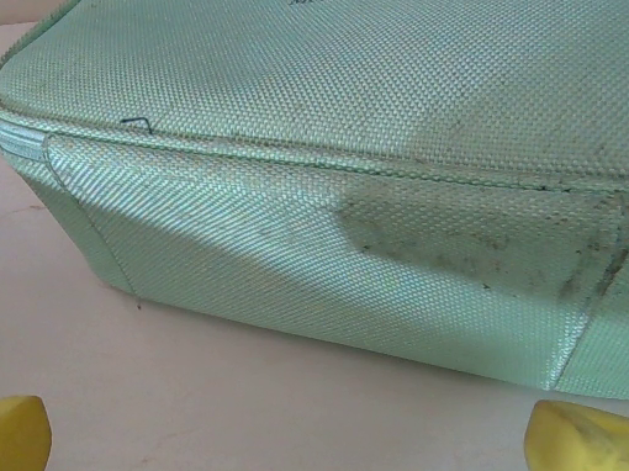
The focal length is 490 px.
how about the green medicine bag at x=382, y=138, is it farther than 0.056 m from the camera
(Y/N)
Y

how far away is the green medicine bag at x=382, y=138 from the spot at x=265, y=65
No need to be exact.
0.05 m

Out of the spot at x=152, y=257 and the spot at x=508, y=359, which is closer in?
the spot at x=508, y=359

Please tell me the depth of the spot at x=291, y=5 as seen from the camera. No need to be exact.
0.17 m

